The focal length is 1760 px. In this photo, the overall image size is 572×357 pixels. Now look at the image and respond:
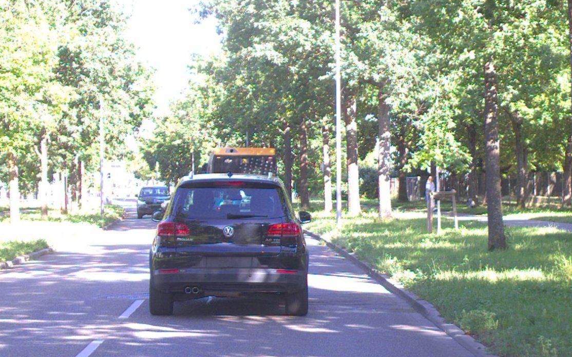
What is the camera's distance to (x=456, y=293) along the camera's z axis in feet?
70.2

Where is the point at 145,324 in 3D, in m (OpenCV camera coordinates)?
(-1.51, 1.56, 18.97)

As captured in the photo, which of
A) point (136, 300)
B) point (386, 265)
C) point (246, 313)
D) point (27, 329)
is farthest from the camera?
point (386, 265)

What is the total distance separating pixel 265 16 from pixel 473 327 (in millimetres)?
37108

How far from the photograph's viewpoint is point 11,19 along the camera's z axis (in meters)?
40.8

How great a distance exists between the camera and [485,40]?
109ft

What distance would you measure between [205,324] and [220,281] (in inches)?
19.7

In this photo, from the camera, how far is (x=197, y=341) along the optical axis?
17.0 metres

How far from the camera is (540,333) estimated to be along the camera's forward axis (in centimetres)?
1585

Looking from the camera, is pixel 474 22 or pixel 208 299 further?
pixel 474 22

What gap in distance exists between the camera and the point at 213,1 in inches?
2624

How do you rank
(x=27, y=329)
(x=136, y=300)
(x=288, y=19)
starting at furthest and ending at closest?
(x=288, y=19) → (x=136, y=300) → (x=27, y=329)

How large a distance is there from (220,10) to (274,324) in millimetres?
49736

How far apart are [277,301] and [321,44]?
35.5 m

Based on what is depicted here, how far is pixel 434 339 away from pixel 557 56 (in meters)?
14.2

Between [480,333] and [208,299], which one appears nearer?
[480,333]

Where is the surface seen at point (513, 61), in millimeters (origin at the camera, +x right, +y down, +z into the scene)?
(4088, -2090, 31543)

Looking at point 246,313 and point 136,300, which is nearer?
point 246,313

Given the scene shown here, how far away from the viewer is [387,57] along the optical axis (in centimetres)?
6024

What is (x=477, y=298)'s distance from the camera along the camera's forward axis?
19.4 metres

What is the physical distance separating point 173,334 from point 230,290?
1719mm

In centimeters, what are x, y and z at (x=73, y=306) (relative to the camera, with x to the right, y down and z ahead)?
(-266, 160, 2198)

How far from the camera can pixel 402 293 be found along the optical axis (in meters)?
24.7
